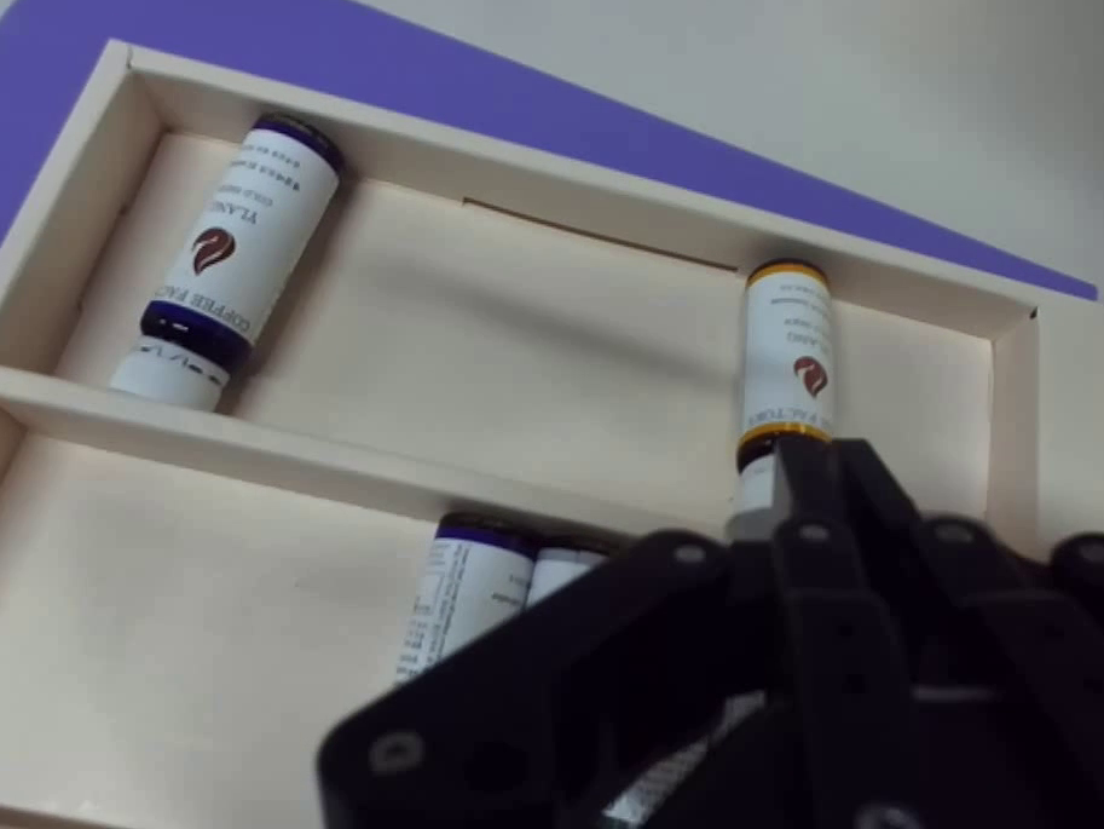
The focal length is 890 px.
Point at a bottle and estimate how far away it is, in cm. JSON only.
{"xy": [213, 300], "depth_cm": 20.4}
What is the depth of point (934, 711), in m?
0.094
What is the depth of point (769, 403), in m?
0.221
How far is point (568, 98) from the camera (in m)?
0.271
